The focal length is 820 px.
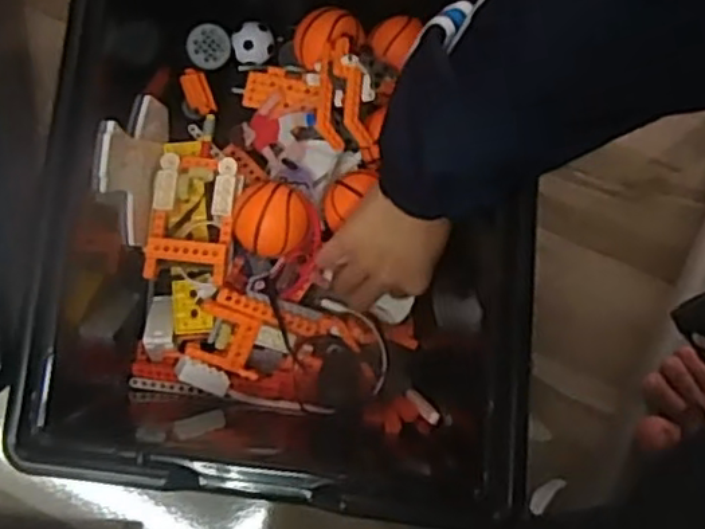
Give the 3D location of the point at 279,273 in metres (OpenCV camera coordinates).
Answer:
(-0.059, 0.007, 0.666)

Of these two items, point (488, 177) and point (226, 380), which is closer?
point (488, 177)

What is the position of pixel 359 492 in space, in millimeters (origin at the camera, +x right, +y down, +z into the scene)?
(2, 128, 487)

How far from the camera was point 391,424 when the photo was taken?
2.067 ft

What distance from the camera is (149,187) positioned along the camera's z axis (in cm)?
65.0

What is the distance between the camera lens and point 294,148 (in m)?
0.701

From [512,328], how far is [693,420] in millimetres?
249

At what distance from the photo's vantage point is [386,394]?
678 millimetres

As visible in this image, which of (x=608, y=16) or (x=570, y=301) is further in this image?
(x=570, y=301)

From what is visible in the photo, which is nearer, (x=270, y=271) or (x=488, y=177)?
(x=488, y=177)

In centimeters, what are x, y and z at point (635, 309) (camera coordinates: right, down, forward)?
(23.0, 3.4, 72.1)

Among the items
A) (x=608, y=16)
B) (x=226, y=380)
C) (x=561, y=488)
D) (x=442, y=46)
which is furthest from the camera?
(x=561, y=488)

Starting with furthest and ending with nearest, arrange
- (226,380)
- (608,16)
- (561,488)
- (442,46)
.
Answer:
(561,488)
(226,380)
(442,46)
(608,16)

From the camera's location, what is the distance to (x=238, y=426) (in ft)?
2.111

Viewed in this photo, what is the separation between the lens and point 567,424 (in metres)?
0.723

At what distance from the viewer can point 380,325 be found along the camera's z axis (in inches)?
26.46

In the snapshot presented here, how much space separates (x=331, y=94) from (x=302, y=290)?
16.2 cm

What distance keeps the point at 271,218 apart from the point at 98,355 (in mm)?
196

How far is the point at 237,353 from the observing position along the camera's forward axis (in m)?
0.652

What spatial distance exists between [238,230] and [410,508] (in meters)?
0.251

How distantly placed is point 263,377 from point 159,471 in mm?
189

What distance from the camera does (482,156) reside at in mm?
465

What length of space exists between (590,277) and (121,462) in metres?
0.431
